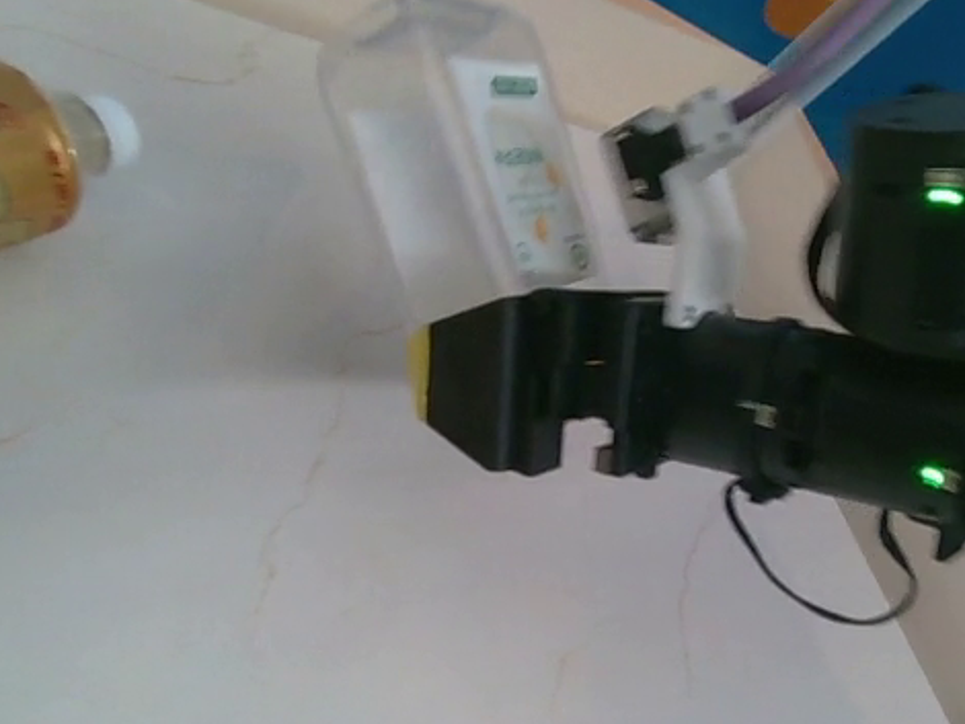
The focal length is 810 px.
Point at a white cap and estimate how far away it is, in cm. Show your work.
Pixel: (116, 117)
Opposite edges: (103, 97), (131, 163)
Span in the image = √((131 − 103)² + (163 − 97)²) = 72 px
Real span ≈ 3.0 cm
Depth = focal length × real span / span in the image = 810 × 3.0 / 72 = 33.8 cm
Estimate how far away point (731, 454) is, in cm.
27.6
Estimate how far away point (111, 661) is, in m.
0.287
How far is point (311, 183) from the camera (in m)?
0.466
